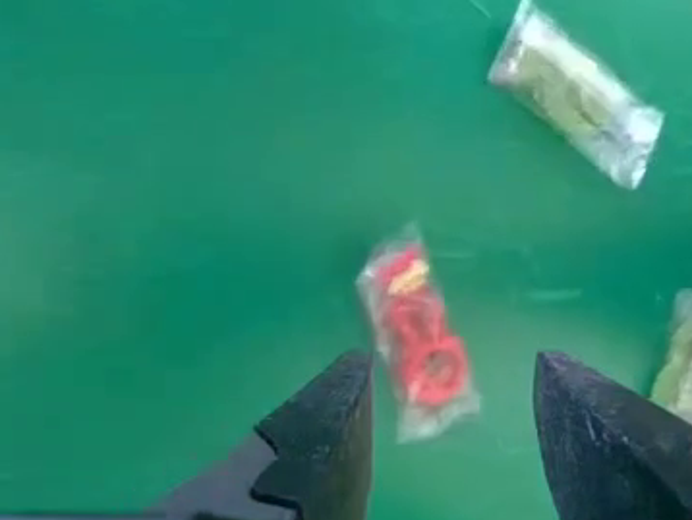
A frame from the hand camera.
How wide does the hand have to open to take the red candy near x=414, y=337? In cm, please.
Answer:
2.7 cm.
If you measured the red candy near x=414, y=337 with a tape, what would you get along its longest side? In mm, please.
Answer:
75 mm.
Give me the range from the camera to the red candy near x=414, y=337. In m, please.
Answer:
0.227 m.
